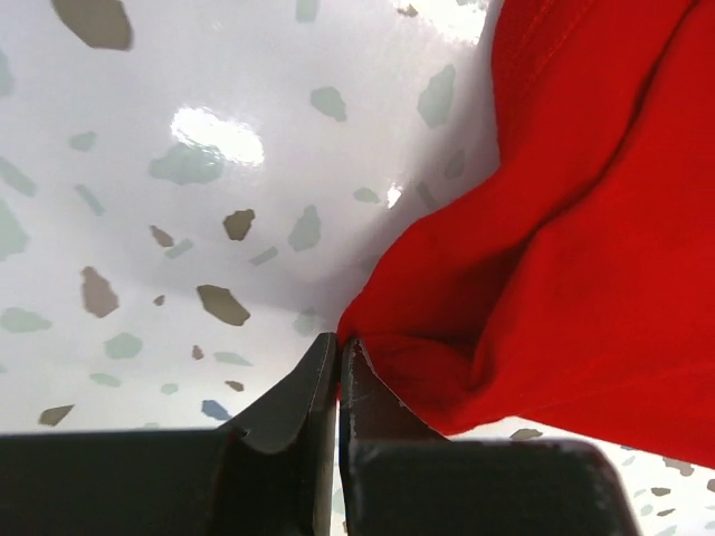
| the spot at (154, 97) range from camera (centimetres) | 11.9 |
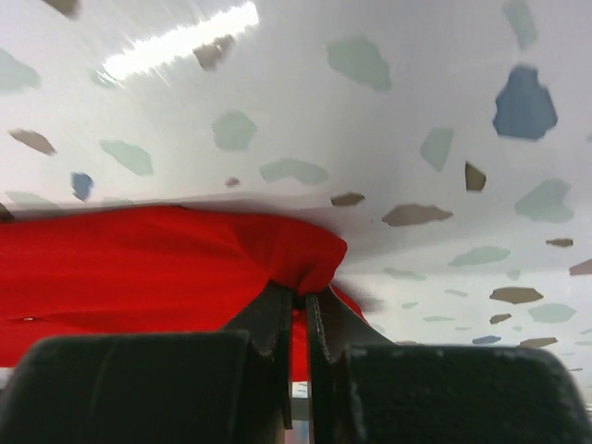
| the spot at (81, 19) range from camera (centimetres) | 7.3 |
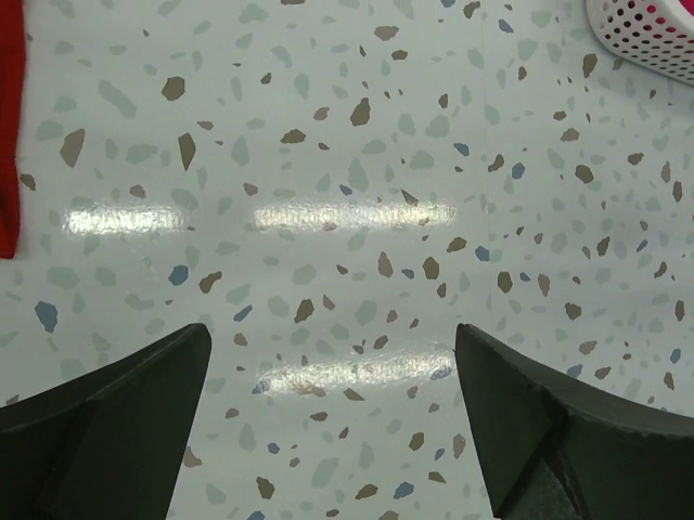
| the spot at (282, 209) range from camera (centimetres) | 32.3 |
